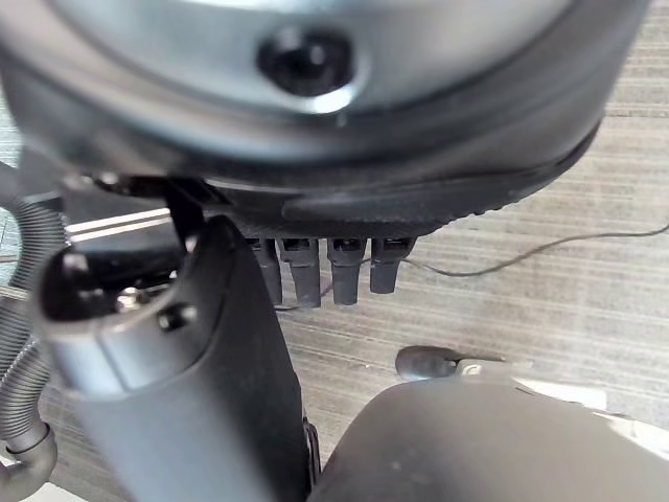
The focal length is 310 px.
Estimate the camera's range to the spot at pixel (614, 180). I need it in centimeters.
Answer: Close to 51.4 cm.
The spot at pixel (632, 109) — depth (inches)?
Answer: It's roughly 20.0 in from the lens.
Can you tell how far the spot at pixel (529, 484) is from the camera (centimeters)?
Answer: It's about 6.8 cm away.
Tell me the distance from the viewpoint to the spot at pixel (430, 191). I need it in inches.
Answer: Around 2.6 in.
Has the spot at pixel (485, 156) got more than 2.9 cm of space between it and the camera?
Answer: Yes
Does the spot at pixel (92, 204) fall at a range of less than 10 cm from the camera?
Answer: Yes
